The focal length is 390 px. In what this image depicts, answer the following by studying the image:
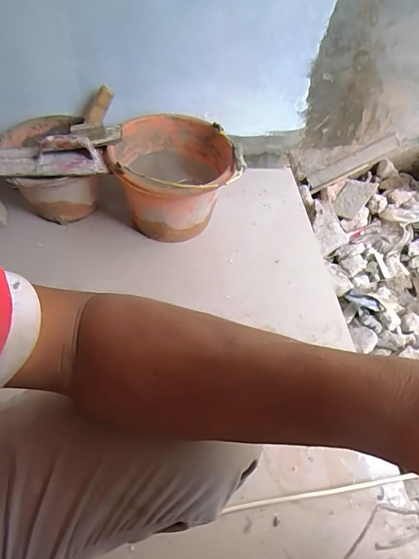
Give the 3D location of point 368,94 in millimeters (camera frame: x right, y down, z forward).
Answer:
(412, -479, 1001)

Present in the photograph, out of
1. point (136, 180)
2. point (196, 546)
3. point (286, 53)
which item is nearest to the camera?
point (196, 546)

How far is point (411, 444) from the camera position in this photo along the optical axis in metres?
0.126

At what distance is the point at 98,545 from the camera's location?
1.042 feet

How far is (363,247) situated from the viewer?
3.403 ft

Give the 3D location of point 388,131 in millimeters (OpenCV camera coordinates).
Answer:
(507, -420, 1095)

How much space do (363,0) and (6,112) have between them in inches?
39.13

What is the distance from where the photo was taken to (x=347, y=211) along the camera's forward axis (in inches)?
44.50

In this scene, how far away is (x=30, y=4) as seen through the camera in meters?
0.702

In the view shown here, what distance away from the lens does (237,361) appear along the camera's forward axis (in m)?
0.184

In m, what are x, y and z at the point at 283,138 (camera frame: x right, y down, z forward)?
(0.208, -0.395, 1.081)

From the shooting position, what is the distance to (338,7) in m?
0.829

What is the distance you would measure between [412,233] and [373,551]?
0.816 m

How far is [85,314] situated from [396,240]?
1.009 metres

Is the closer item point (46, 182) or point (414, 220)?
point (46, 182)

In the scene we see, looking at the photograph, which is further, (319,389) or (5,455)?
(5,455)

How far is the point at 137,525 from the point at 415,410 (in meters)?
0.255

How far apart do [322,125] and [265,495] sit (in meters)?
0.907

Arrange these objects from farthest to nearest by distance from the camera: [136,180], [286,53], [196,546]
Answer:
[286,53] > [136,180] > [196,546]

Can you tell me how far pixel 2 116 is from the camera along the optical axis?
1.153 m

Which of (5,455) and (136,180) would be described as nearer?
(5,455)

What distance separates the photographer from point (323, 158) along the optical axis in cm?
115.9

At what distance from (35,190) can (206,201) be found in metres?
0.364
